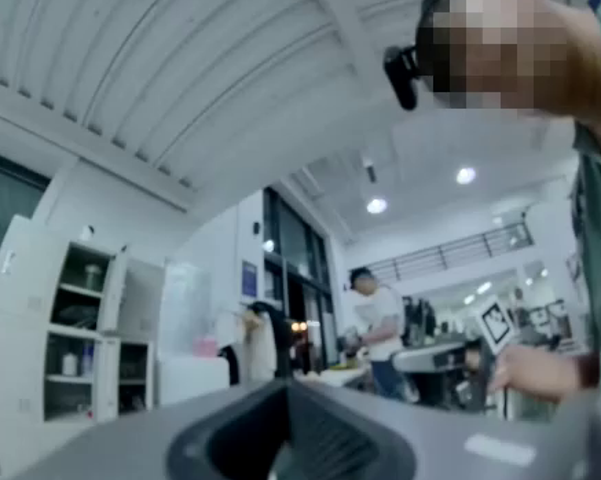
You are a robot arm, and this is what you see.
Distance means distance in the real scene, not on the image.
1. Say how far point (209, 274) is from point (326, 377). Tell me briefly.
Close to 1.30 m.
2. Is the distance from the camera to point (164, 297) smaller than the distance from the camera to point (209, 274)? (yes/no)
yes
3. How far is point (266, 217) away from point (162, 336)? Tell me briefly.
Around 3.33 m.
4. Estimate the real-world distance between point (164, 297) and point (389, 301). Answer in a sentence.
That's roughly 1.73 m.
5. depth from camera for point (205, 352)
Answer in a sentence.
That's 1.19 m.
6. Checking: how far is point (389, 301) from my camera right now? Answer in a sentence.
I'd say 1.63 m.
